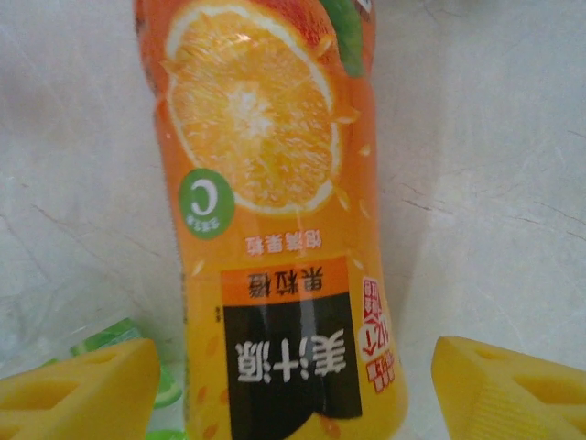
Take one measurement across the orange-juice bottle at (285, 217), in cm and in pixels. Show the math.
Real size ≈ 4.9 cm
Edge pixels: (176, 227), (377, 210)
Size in the image = √((377 - 176)² + (227 - 210)²) = 202 px
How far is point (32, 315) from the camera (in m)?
0.155
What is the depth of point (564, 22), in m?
0.117
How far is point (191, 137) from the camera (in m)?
0.078
